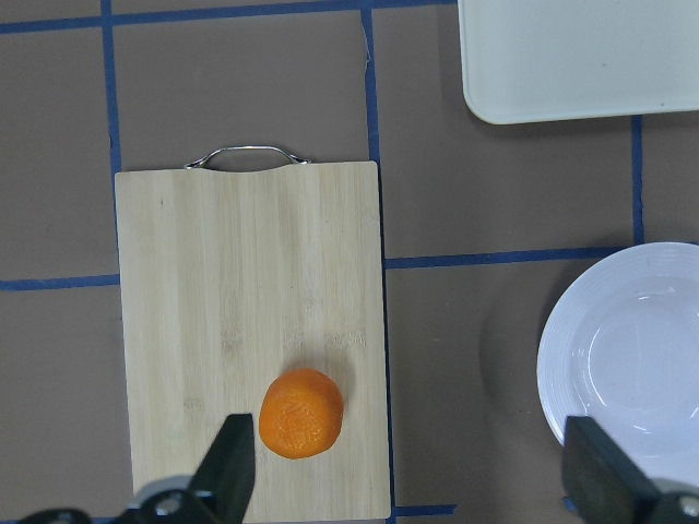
Question: Sweeping sideways from the photo's centre, which direction gets you to the edge without ever passing the plate at (617,362), left or right?
A. right B. left
Answer: B

Question: Would you need to add to the plate at (617,362)'s x-coordinate to reach the centre's x?
A. yes B. no
Answer: B

